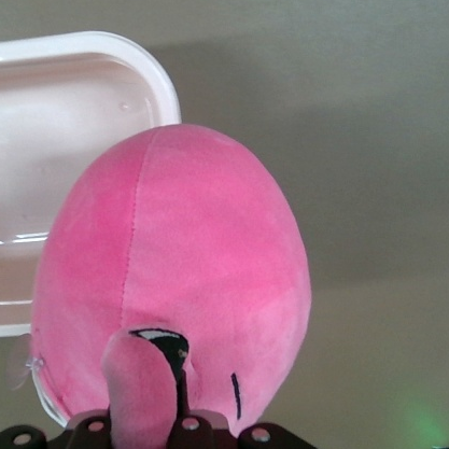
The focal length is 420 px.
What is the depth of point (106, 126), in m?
0.432
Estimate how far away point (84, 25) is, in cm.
40.4
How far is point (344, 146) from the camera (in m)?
0.443
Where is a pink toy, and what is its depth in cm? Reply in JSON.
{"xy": [174, 243], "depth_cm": 18.0}
